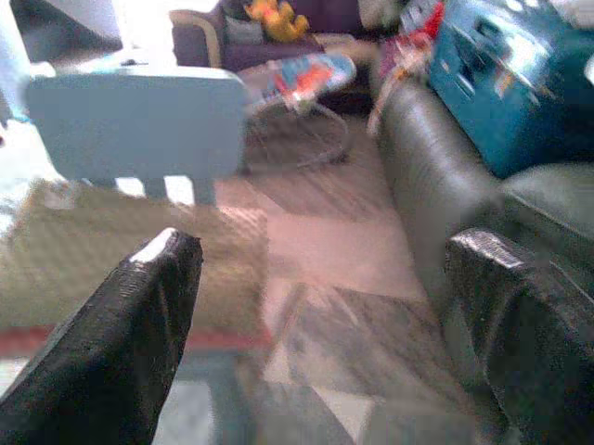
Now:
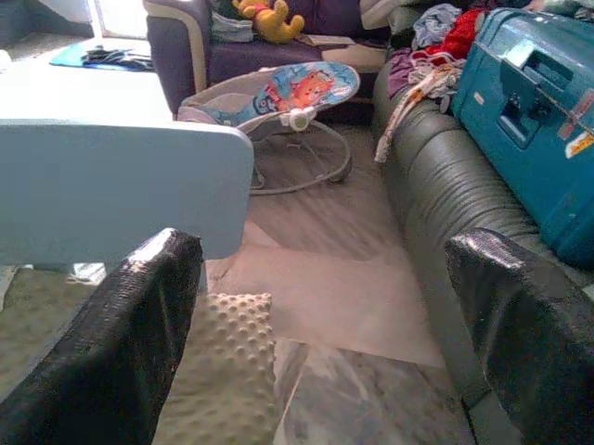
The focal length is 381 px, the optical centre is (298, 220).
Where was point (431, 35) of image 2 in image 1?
[413, 22]
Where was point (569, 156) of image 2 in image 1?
[500, 93]
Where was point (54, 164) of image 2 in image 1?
[105, 100]
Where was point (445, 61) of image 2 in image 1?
[425, 43]
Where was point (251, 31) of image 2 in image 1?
[261, 32]
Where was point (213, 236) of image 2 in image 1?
[218, 159]
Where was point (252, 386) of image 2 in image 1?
[246, 258]
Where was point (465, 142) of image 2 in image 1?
[436, 104]
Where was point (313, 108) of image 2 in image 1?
[314, 93]
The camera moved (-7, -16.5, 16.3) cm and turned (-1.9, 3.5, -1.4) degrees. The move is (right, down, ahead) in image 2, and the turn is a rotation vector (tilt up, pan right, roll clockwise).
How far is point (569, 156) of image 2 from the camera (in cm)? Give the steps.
Same point in image 1: (500, 93)
Lens distortion: small
With the camera's turn undone = (500, 93) rotated by (1.9, -3.5, 1.4) degrees = (476, 87)
Shift in x = 476 - 569 = -93 px
Pixels from centre = 476 - 298 = 178 px
Depth = (focal length * move right - pixels from centre * move ahead) / shift = (381 * (-7) - 178 * 16.3) / (-93) = (-2667 - 2901.4) / (-93) = -5568.4 / (-93) = 59.9 cm
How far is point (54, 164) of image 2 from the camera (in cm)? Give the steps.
Same point in image 1: (105, 100)
Lens distortion: small
With the camera's turn undone = (105, 100) rotated by (1.9, -3.5, 1.4) degrees = (76, 76)
Shift in y = 76 - 164 = -88 px
Pixels from centre = 76 - 220 = -144 px
Depth = (focal length * move down - pixels from centre * move ahead) / shift = (381 * (-16.5) - (-144) * 16.3) / (-88) = (-6286.5 - (-2347.2)) / (-88) = -3939.3 / (-88) = 44.8 cm
